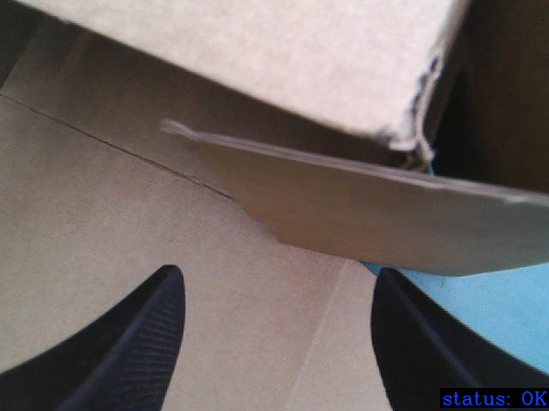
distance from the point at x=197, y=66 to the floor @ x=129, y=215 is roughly 22 centimetres
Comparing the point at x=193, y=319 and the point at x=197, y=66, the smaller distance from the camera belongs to the point at x=197, y=66.
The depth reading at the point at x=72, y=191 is 29 centimetres.
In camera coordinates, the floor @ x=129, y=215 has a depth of 28 centimetres.
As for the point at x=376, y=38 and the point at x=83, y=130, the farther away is the point at x=83, y=130.
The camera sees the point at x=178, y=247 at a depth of 27 centimetres.
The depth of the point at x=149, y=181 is 28 centimetres.
